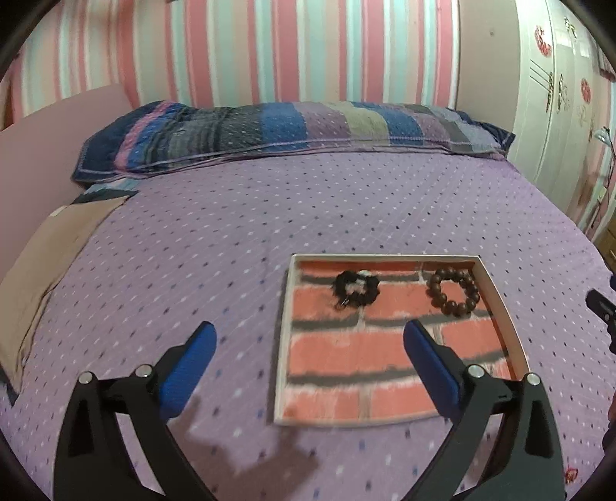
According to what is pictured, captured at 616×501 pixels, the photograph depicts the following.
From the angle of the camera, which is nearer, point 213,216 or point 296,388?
point 296,388

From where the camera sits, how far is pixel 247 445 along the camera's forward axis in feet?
0.607

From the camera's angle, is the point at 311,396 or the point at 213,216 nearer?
the point at 311,396

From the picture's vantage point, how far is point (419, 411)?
20.5 centimetres

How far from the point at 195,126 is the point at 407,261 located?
3.174ft

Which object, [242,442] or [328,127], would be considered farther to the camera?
[328,127]

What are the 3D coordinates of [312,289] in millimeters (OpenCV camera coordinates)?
(6, 54, 349)

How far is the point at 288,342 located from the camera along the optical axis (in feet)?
0.916

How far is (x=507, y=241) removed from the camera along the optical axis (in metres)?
0.419

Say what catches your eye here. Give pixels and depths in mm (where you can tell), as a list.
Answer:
- tan cloth (50,251)
- long striped pillow (293,131): 781 mm
- black bracelet (356,287)
- brown wooden bead bracelet (453,287)
- shallow white-rimmed tray (283,335): 259 mm

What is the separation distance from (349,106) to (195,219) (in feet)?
3.037

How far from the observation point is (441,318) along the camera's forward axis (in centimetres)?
29.8

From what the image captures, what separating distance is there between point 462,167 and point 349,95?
864mm

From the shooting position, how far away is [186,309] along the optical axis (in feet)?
1.063

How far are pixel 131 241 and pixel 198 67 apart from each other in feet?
4.056

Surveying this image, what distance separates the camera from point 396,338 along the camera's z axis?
28.2 centimetres

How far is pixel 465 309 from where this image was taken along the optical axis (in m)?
0.292

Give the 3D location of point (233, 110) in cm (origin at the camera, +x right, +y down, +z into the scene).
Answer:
(-39.4, -74.6, 104.2)
